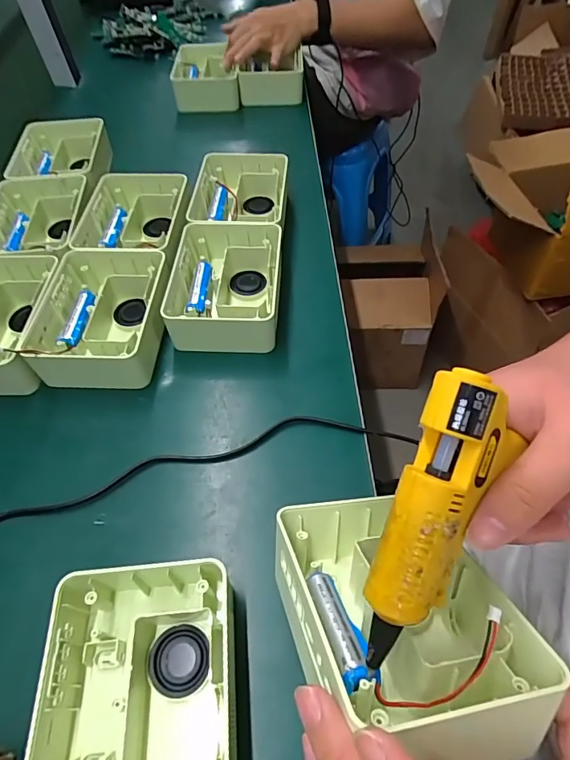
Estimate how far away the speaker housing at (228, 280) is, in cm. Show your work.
Edge pixels: (220, 222), (220, 353)
Physical size ≈ 13.4 cm
Apparent size = 353 - 222 = 131 px
Focal length ≈ 450 px
Distance from the camera = focal length * physical size / apparent size = 450 * 13.4 / 131 = 46.0 cm
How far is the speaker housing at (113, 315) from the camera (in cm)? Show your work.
Edge pixels: (25, 329), (163, 329)
Physical size ≈ 13.5 cm
Apparent size = 163 - 25 = 138 px
Distance from the camera = focal length * physical size / apparent size = 450 * 13.5 / 138 = 44.0 cm
